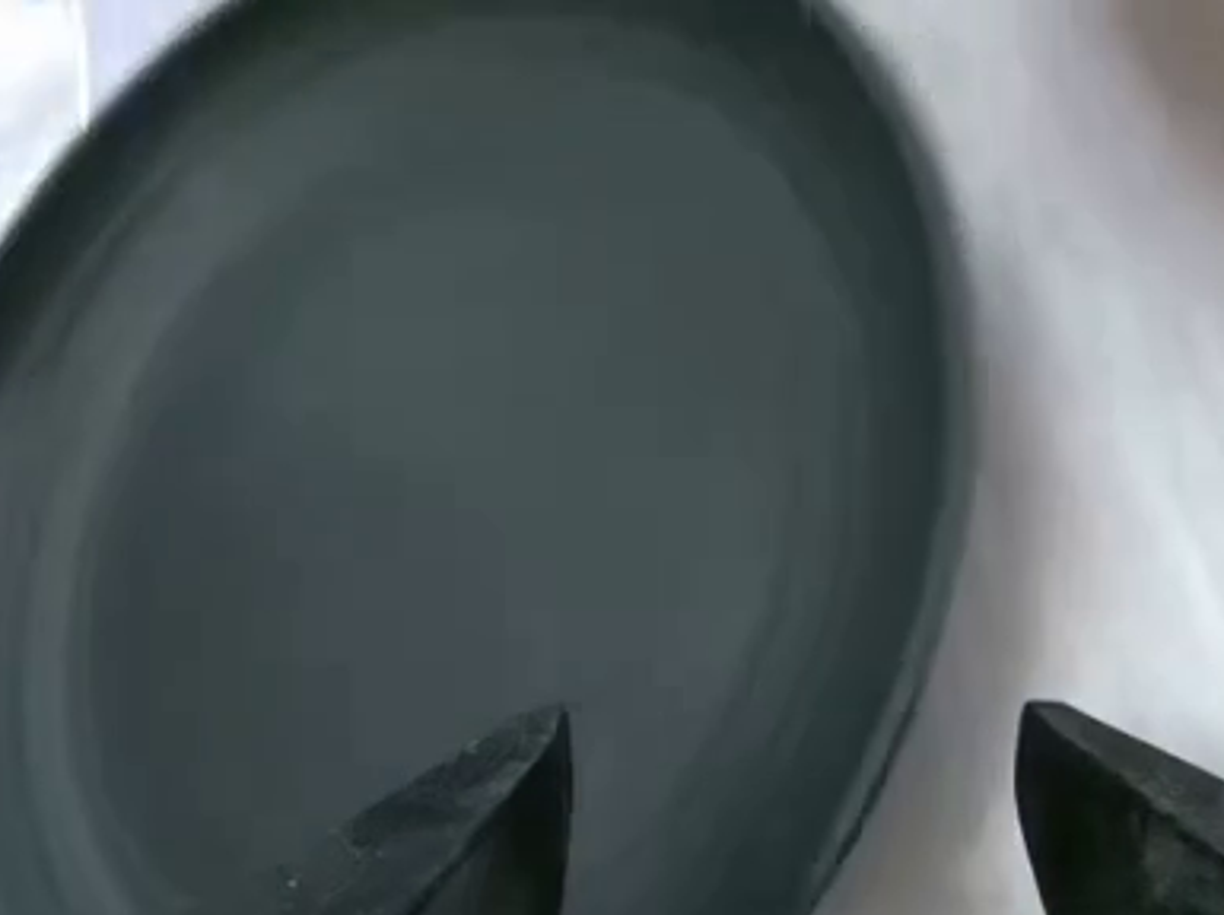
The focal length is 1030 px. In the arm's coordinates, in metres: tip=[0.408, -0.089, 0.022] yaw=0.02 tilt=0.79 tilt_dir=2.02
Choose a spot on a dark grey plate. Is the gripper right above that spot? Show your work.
Dark grey plate: at (437, 424)
Going straight down, the gripper lands at: (874, 794)
Error right in the image ≈ -0.074 m
Error up in the image ≈ 0.068 m
Image right, in the arm's axes = (cos(yaw), sin(yaw)) = (cos(0.02), sin(0.02)) = (1.000, 0.020)
Image up, in the arm's axes = (-sin(yaw), cos(yaw)) = (-0.020, 1.000)
Move = error right × image right + error up × image up = -0.074 × (1.000, 0.020) + 0.068 × (-0.020, 1.000) = (-0.075, 0.067) m
Target = tip + move = (0.408, -0.089) + (-0.075, 0.067) = (0.333, -0.022) m
Length of the move = √((-0.075)² + 0.067²) = 0.101 m
Lined up (within 0.02 m)? 0.101 ≥ 0.02, so no
